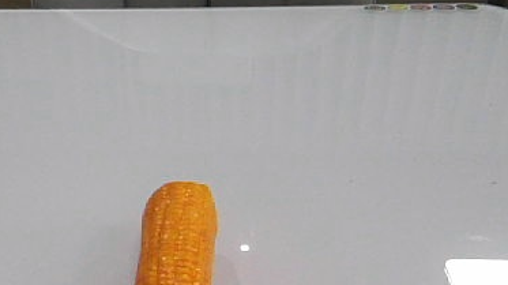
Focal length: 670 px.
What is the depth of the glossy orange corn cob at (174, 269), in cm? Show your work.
Actual span ≈ 4.0 cm
Opposite edges: (137, 265), (213, 275)
Span in pixels = sqrt((213 - 137)^2 + (275 - 265)^2) = 77 px
Distance from the camera = focal length * actual span / span in pixels = 670 * 4.0 / 77 = 34.8 cm
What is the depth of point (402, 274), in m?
0.391
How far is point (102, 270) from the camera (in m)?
0.399
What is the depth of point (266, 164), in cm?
50.8
